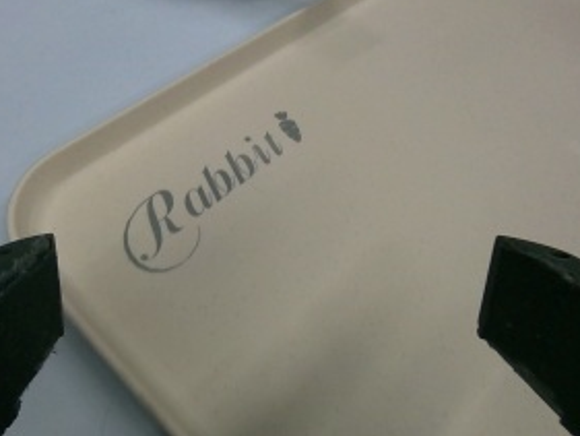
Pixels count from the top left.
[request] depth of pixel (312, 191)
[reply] 19.7 centimeters
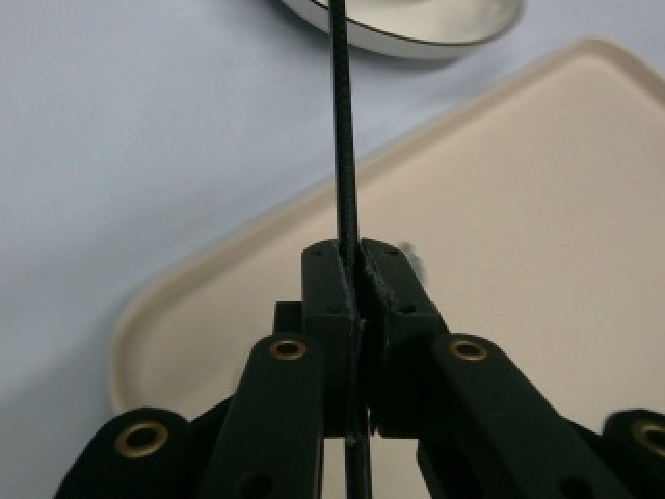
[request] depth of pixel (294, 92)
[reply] 23.4 centimeters
